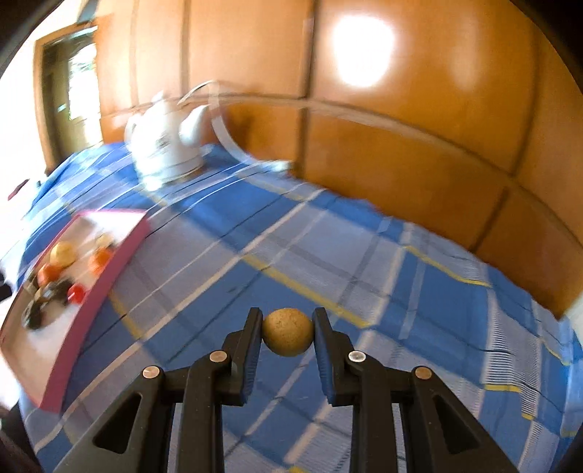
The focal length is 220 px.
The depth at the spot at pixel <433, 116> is 9.3 inches.
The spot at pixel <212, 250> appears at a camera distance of 10.7 inches.
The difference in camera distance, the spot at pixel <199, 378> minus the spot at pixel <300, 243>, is -9.0 inches.
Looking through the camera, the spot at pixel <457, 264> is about 11.1 inches away.
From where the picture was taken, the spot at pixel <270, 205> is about 13.9 inches away.
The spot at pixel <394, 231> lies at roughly 12.8 inches from the camera.
